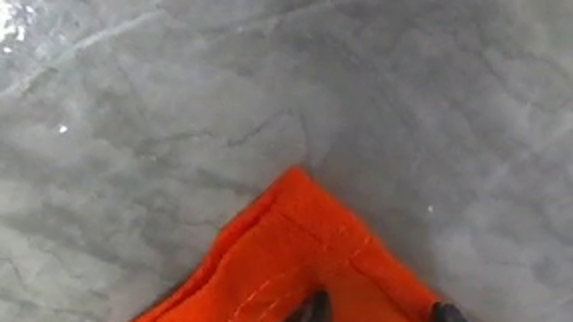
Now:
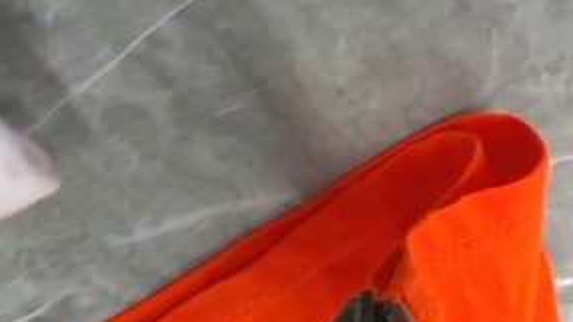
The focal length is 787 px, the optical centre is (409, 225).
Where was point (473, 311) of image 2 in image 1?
out of view
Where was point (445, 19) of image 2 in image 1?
out of view
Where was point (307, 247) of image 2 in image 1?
out of view
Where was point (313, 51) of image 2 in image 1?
out of view
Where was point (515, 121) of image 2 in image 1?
out of view
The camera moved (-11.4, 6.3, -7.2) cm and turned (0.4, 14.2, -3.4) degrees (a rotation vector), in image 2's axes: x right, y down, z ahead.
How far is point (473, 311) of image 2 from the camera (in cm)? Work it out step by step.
In image 1: out of view, so can't triangulate
Depth ~ 20.8 cm
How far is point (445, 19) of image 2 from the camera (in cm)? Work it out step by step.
In image 1: out of view, so can't triangulate
Depth ~ 19.0 cm
